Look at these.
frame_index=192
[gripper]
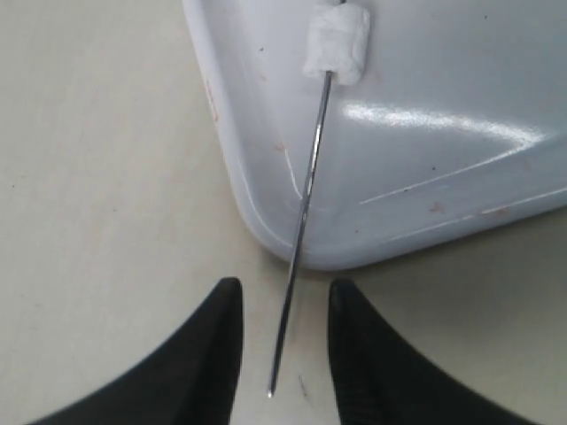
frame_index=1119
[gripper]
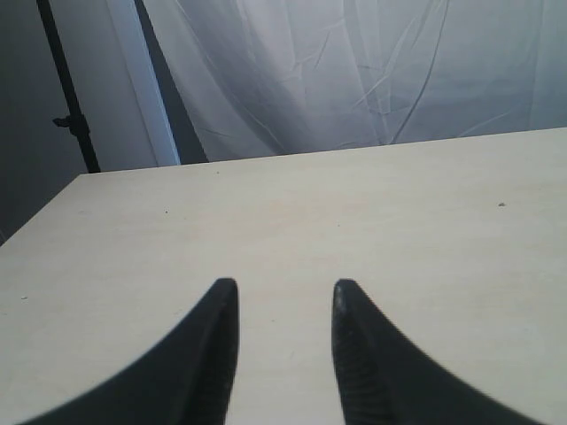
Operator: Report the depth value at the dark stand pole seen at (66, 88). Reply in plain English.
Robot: Looks like 75.6 cm.
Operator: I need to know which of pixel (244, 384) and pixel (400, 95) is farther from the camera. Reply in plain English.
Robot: Pixel (400, 95) lies farther out.
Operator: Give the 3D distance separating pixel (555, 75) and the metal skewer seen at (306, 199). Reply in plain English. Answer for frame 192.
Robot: Somewhere around 9.0 cm.
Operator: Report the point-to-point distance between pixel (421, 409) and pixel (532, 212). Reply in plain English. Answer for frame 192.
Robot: It comes to 8.7 cm.
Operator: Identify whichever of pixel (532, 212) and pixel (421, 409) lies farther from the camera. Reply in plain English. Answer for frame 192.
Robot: Pixel (532, 212), by depth.
